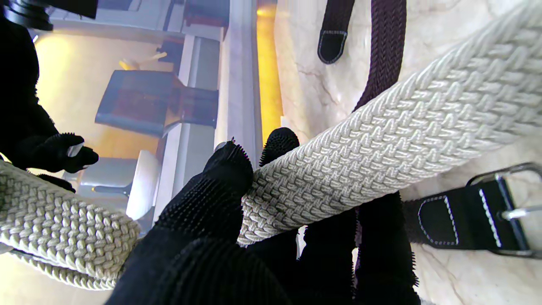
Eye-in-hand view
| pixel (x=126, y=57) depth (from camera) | 585 mm |
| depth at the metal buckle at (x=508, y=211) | 110 mm |
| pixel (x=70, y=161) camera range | 150 mm |
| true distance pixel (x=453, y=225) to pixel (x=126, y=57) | 713 mm |
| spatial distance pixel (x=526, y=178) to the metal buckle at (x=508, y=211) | 17 mm |
